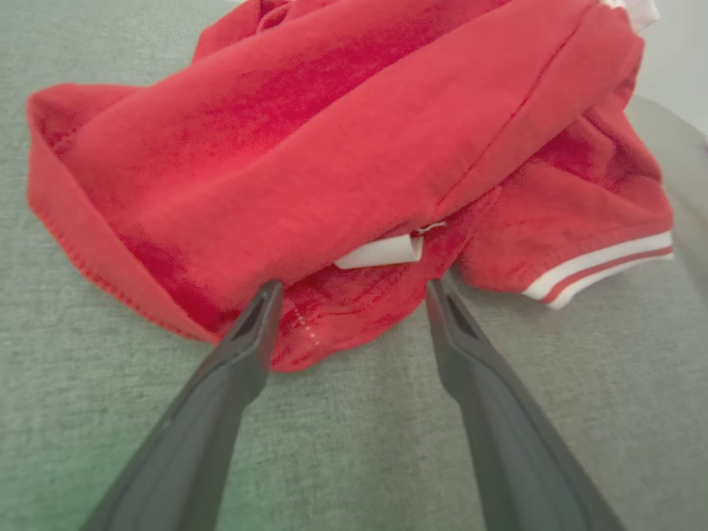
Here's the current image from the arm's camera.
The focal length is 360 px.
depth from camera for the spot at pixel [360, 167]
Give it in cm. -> 11.2 centimeters
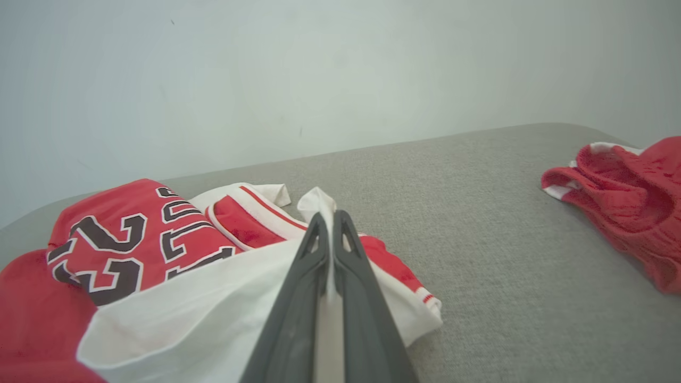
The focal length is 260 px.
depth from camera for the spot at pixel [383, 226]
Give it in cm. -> 24.0 centimeters
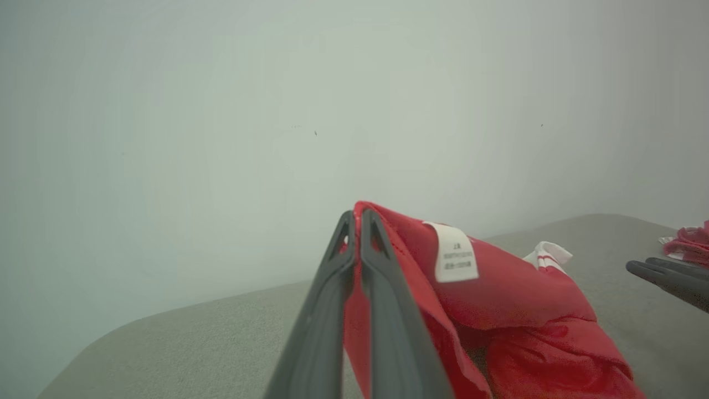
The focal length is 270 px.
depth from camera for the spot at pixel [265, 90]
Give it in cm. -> 52.9 centimeters
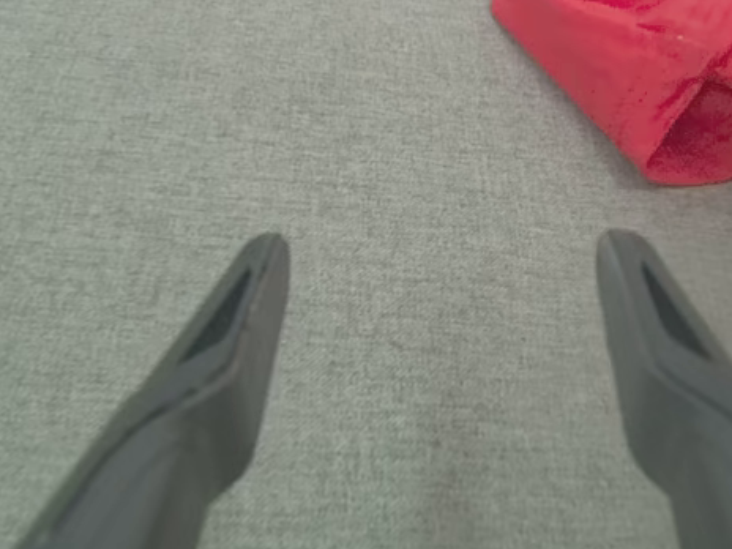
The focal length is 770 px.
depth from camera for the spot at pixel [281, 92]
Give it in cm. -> 22.6 centimeters
